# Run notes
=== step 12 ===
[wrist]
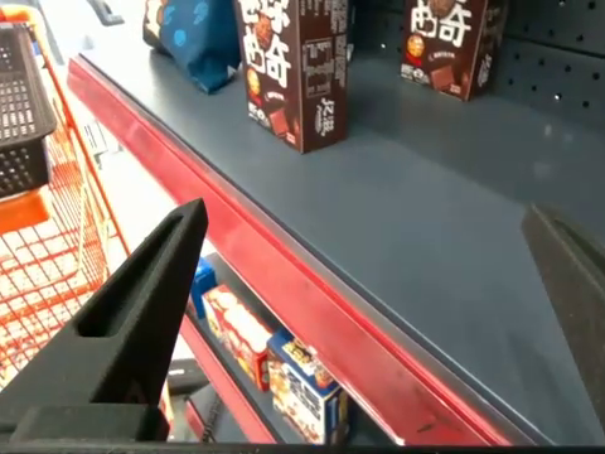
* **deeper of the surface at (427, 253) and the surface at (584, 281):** the surface at (427, 253)
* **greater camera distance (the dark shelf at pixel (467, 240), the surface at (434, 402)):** the dark shelf at pixel (467, 240)
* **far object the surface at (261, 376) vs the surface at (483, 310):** the surface at (261, 376)
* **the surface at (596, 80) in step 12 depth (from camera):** 35.4 centimeters
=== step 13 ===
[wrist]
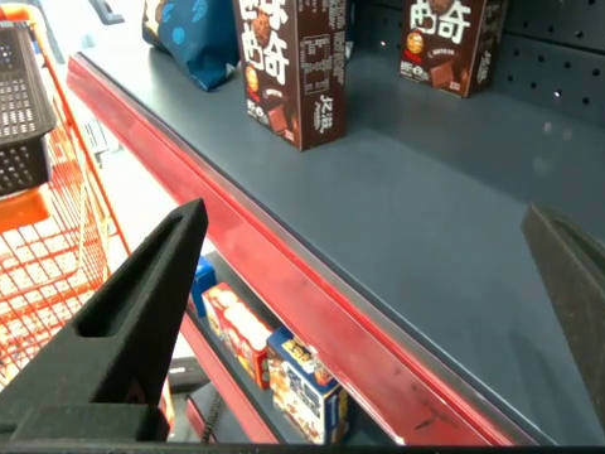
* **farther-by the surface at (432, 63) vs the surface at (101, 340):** 34.8 centimeters
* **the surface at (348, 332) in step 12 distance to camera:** 22.2 centimeters
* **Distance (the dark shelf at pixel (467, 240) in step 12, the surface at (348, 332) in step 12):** 10.0 centimeters
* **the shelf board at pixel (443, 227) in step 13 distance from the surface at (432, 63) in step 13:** 24.2 centimeters
